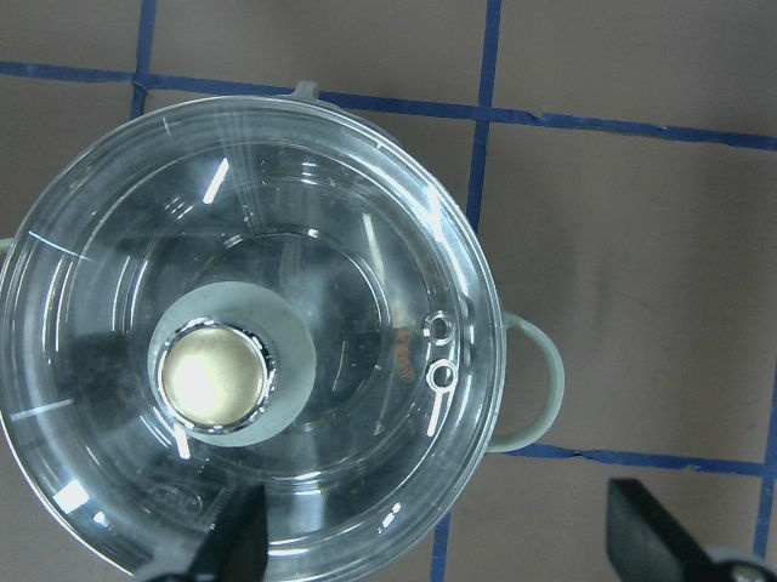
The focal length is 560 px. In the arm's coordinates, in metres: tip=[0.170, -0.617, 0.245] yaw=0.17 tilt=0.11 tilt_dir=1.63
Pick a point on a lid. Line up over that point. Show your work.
Lid: at (247, 296)
Going straight down, the gripper lands at: (407, 387)
Gap right in the image ~ -0.072 m
Gap up in the image ~ 0.060 m
Image right, in the arm's axes = (cos(yaw), sin(yaw)) = (cos(0.17), sin(0.17)) = (0.986, 0.169)
Image up, in the arm's axes = (-sin(yaw), cos(yaw)) = (-0.169, 0.986)
Move = gap right * image right + gap up * image up = -0.072 * (0.986, 0.169) + 0.060 * (-0.169, 0.986) = (-0.081, 0.047) m
New position = tip + move = (0.170, -0.617) + (-0.081, 0.047) = (0.089, -0.570) m
Distance to move = sqrt((-0.081)**2 + 0.047**2) = 0.094 m
Lined up before the move (within 0.02 m)? 0.094 >= 0.02, so no
